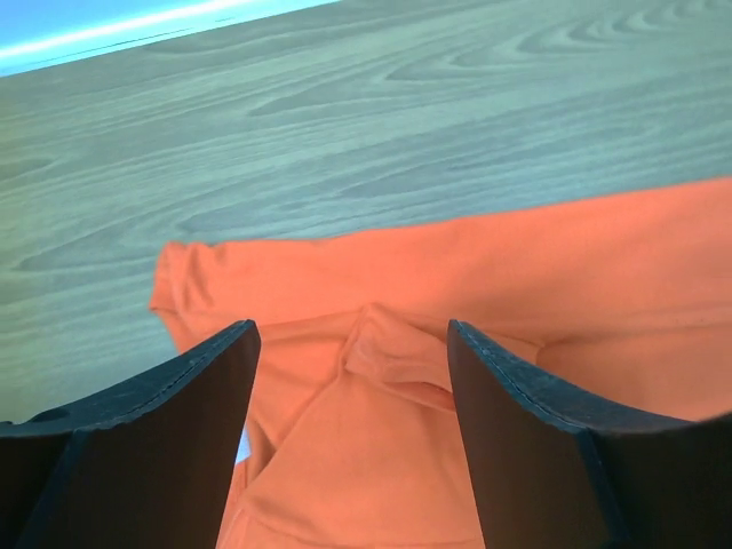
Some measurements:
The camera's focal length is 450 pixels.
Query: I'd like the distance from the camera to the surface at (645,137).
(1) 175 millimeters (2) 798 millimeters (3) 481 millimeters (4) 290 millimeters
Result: (4) 290 millimeters
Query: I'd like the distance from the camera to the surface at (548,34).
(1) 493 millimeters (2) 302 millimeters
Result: (2) 302 millimeters
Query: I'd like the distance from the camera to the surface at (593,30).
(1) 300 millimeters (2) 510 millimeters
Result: (1) 300 millimeters
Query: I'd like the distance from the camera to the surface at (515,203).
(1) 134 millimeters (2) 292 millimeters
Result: (2) 292 millimeters
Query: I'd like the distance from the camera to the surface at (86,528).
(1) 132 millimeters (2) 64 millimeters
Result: (2) 64 millimeters
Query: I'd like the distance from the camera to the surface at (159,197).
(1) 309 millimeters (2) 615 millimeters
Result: (1) 309 millimeters
